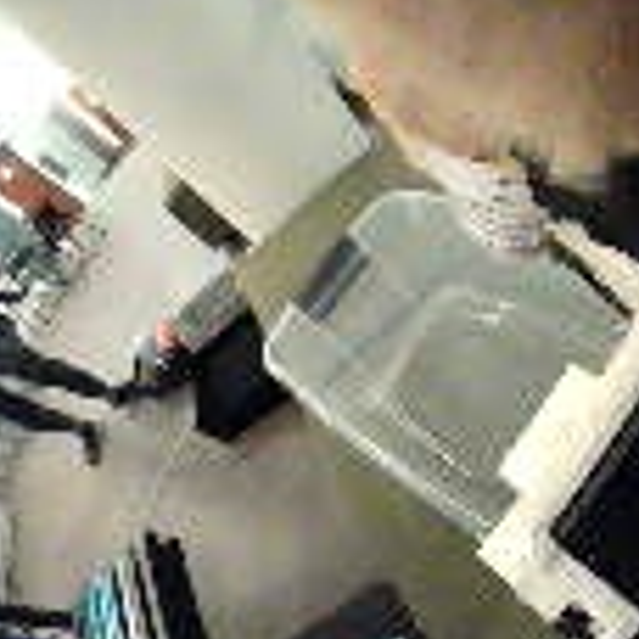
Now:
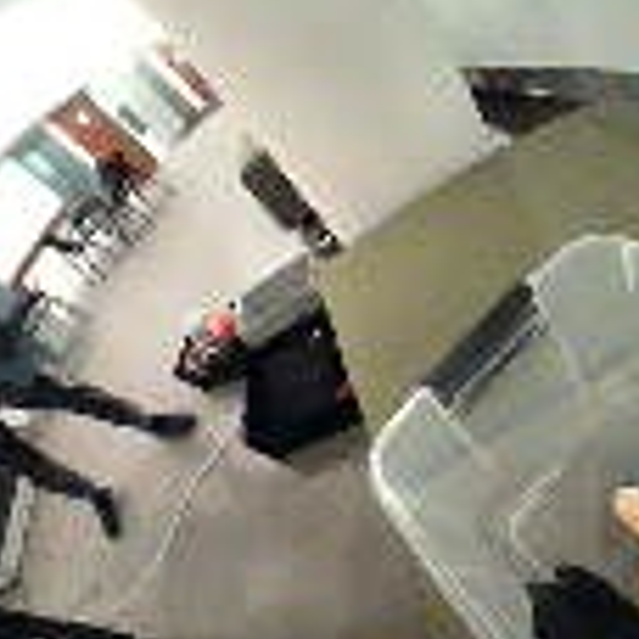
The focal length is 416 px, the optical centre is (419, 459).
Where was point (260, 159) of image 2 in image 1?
[180, 188]
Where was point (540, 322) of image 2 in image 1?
[365, 252]
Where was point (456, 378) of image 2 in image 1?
[314, 295]
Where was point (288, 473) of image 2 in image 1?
[237, 452]
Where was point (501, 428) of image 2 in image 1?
[363, 336]
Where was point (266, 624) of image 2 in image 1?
[236, 585]
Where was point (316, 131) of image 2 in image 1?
[225, 158]
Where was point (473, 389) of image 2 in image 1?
[329, 302]
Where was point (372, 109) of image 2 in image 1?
[268, 133]
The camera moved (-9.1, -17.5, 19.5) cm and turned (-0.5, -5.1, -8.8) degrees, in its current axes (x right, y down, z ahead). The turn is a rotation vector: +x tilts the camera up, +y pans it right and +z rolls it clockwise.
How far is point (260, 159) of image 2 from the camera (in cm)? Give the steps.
Match in image 1: (180, 188)
Lens distortion: too large to triangulate
Depth: about 162.6 cm
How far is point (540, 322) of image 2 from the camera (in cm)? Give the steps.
Match in image 1: (365, 252)
Lens distortion: too large to triangulate
Depth: about 36.3 cm
